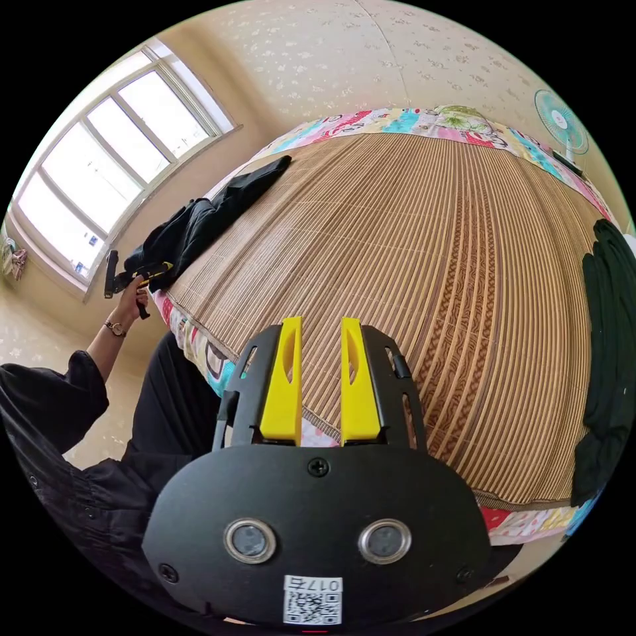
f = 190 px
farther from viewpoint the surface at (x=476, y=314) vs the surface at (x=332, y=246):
The surface at (x=332, y=246).
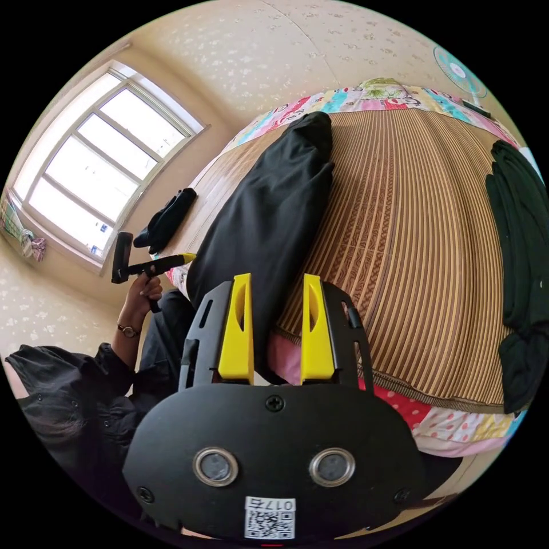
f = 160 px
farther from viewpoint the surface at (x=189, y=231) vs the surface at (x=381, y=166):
The surface at (x=189, y=231).
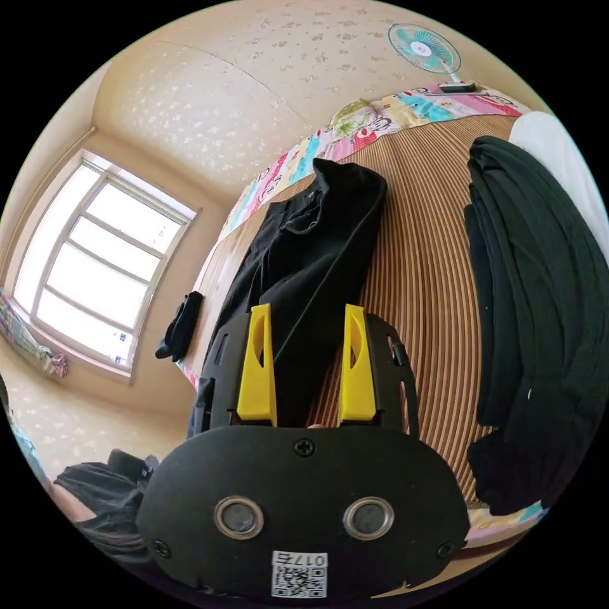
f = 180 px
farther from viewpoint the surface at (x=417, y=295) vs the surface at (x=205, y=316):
The surface at (x=205, y=316).
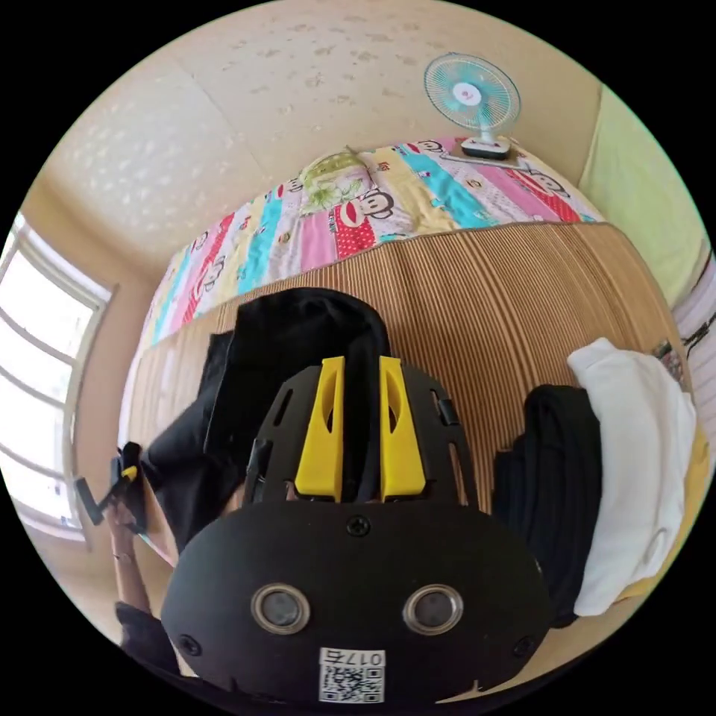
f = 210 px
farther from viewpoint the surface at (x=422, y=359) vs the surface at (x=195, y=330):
The surface at (x=195, y=330).
